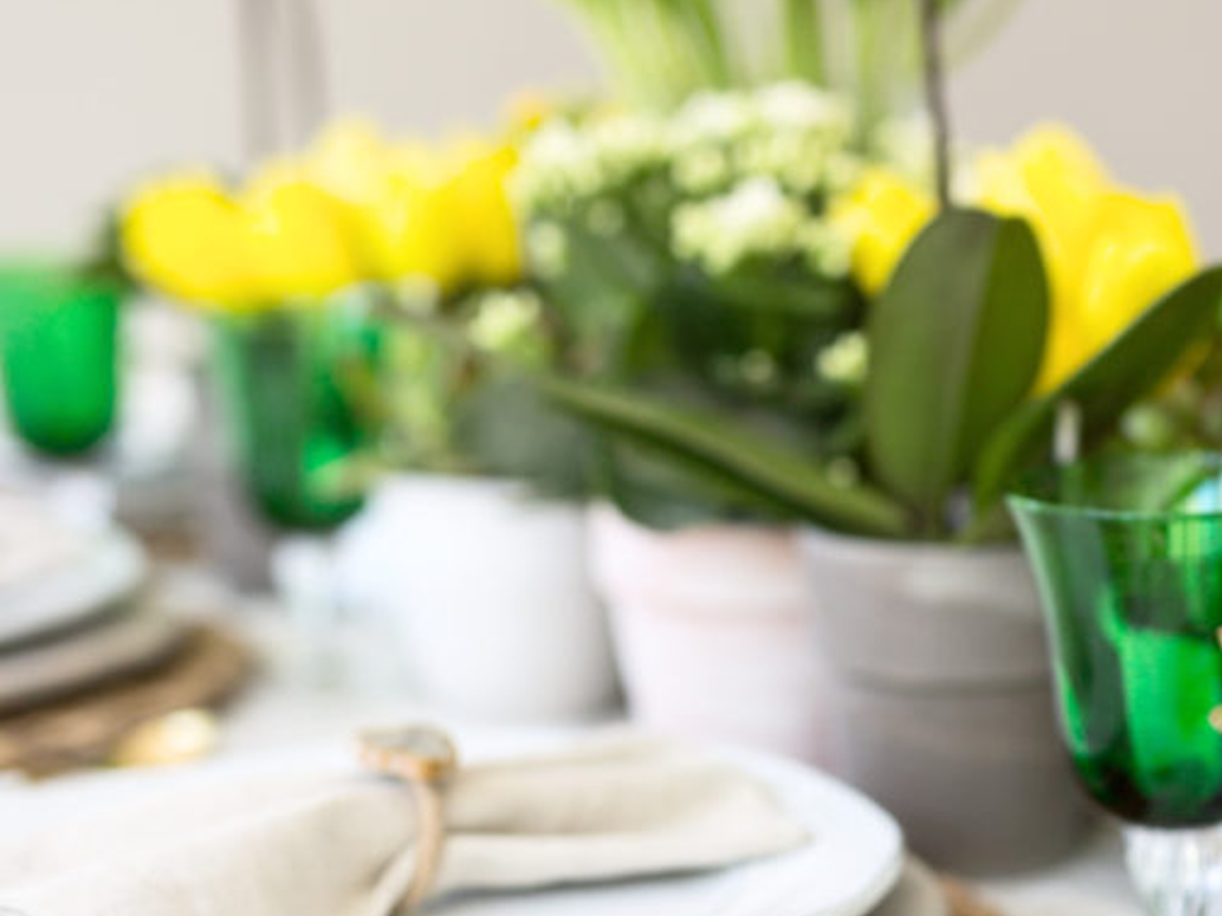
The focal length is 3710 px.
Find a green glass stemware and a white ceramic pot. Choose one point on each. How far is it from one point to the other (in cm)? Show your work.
Green glass stemware: pixel (1160, 700), depth ≈ 90.9 cm
White ceramic pot: pixel (487, 596), depth ≈ 124.0 cm
Difference across the image ≈ 19.9 cm
Depth difference = 124.0 - 90.9 = 33.1 cm
Total distance = sqrt(difference across the image^2 + depth difference^2) = sqrt(19.9^2 + 33.1^2) = 38.6 cm
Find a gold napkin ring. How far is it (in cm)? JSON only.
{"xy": [426, 783], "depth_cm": 95.1}
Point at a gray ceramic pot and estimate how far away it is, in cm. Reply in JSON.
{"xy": [946, 698], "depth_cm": 103.7}
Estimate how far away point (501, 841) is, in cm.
94.8
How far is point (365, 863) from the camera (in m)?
0.93
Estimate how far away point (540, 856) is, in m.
0.94
